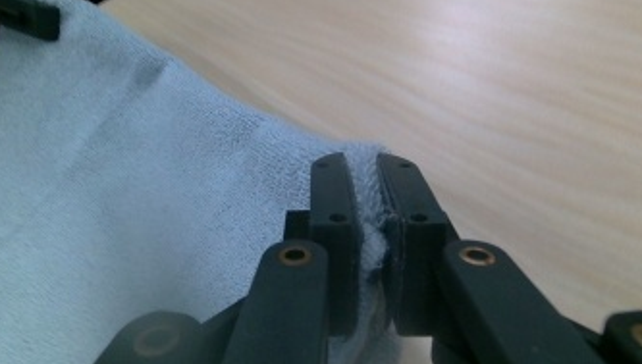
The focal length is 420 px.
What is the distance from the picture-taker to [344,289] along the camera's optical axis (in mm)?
80

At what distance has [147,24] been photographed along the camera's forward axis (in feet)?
1.44

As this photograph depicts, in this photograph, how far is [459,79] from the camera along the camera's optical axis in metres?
0.27

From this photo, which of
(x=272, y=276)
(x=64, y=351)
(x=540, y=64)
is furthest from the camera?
(x=540, y=64)

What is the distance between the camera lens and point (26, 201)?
0.27m

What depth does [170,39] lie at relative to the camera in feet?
1.32

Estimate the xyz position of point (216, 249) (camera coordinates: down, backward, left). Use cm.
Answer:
(3.3, -20.9, 5.1)

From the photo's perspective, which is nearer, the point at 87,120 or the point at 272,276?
the point at 272,276

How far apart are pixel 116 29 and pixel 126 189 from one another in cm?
10.4

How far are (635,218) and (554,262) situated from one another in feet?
0.14

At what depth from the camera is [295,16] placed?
0.37 meters

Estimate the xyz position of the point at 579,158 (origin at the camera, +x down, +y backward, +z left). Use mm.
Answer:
(-12, -212, -132)

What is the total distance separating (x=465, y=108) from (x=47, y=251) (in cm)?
25.8

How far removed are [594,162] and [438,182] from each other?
7.7cm

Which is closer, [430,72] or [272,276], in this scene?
[272,276]

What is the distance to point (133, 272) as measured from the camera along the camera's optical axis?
0.22 metres

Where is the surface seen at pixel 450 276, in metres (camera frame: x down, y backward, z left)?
(0.015, -0.068, -0.021)

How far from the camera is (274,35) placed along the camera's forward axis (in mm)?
361

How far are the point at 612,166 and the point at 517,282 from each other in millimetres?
184

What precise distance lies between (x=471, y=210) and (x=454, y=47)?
5.41 inches

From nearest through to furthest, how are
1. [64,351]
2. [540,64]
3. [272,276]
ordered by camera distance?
1. [272,276]
2. [64,351]
3. [540,64]

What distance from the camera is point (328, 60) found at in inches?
12.50
